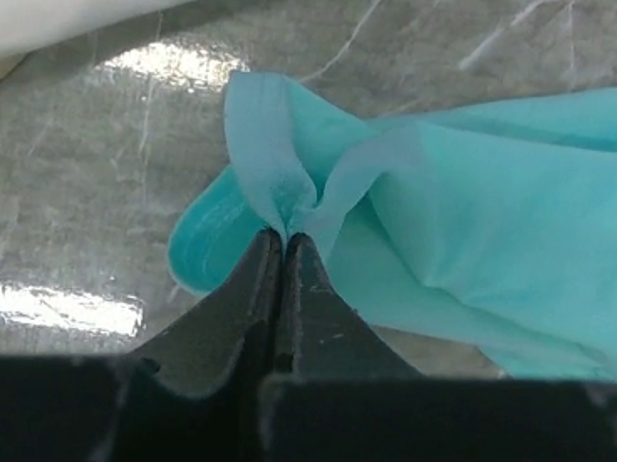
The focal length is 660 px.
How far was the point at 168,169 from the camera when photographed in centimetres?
25.3

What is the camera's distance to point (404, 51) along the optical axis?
25.9 centimetres

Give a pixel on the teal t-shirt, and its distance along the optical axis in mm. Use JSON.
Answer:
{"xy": [585, 250], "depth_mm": 235}

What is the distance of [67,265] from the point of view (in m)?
0.25

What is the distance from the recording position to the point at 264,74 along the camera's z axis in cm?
24.5

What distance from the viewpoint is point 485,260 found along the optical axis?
0.23 meters

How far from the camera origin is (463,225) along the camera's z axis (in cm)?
23.0

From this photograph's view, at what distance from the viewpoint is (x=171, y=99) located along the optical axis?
0.817 ft

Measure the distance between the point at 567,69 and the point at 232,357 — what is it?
0.24 metres

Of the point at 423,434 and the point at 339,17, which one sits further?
the point at 339,17

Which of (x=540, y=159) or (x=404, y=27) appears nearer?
(x=540, y=159)

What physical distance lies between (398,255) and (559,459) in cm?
21.2

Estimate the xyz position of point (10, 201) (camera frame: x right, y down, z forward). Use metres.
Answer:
(-0.112, -0.011, 0.246)

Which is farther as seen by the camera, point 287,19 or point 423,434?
point 287,19

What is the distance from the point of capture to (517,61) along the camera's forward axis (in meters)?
0.27

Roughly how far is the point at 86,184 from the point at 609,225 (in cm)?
19.3

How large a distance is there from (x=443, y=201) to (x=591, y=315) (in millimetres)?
71

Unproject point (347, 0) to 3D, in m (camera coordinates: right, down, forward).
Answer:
(0.016, -0.091, 0.253)
